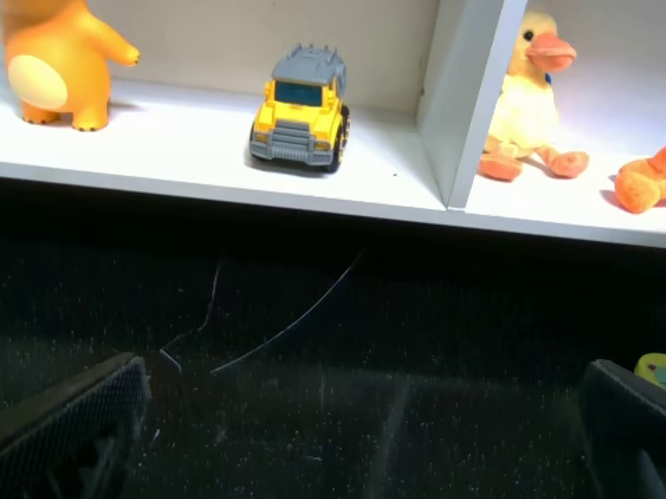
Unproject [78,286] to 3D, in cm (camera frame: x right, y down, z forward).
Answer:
(-19.0, 2.8, 33.5)

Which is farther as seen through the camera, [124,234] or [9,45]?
[124,234]

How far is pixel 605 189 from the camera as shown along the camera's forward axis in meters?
0.36

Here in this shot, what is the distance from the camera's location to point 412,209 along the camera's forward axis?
0.30 meters

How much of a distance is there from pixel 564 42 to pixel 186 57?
0.34m

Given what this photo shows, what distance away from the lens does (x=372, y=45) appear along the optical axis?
424mm

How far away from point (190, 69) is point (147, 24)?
5.3 centimetres

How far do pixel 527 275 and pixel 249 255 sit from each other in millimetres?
253

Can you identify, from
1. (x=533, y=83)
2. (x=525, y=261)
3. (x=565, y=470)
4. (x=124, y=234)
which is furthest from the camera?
(x=525, y=261)

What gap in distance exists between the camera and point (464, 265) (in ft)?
1.35

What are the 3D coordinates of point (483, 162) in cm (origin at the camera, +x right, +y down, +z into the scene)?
(11.8, -6.8, 35.0)

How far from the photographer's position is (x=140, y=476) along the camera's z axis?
0.742ft

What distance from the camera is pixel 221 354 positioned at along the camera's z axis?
0.975 ft

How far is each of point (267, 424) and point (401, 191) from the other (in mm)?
175

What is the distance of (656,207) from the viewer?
336mm

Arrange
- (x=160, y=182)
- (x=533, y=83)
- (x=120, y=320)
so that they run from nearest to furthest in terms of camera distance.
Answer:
(x=160, y=182), (x=120, y=320), (x=533, y=83)

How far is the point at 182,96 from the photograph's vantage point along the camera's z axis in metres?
0.43

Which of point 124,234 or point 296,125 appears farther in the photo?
point 124,234

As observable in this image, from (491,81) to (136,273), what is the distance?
28.8cm

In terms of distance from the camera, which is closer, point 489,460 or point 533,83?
point 489,460

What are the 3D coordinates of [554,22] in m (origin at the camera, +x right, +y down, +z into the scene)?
(0.171, -0.175, 0.344)

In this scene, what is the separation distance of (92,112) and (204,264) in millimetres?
141

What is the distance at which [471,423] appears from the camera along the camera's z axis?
273mm
